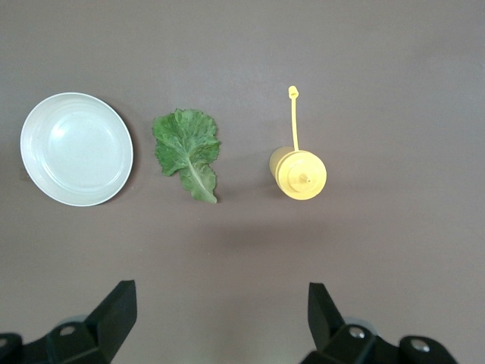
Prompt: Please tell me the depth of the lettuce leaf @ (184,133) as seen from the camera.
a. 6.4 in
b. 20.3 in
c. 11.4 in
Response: b. 20.3 in

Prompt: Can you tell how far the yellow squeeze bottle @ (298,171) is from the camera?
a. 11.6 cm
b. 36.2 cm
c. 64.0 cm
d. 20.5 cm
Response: b. 36.2 cm

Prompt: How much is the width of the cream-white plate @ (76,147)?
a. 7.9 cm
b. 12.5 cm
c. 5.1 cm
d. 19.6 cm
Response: d. 19.6 cm

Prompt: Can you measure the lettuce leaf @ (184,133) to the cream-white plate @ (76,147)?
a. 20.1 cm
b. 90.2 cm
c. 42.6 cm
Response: a. 20.1 cm

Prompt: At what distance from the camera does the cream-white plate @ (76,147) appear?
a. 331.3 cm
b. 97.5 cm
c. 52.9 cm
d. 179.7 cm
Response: c. 52.9 cm

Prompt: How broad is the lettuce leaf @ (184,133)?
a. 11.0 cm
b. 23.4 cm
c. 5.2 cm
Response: a. 11.0 cm

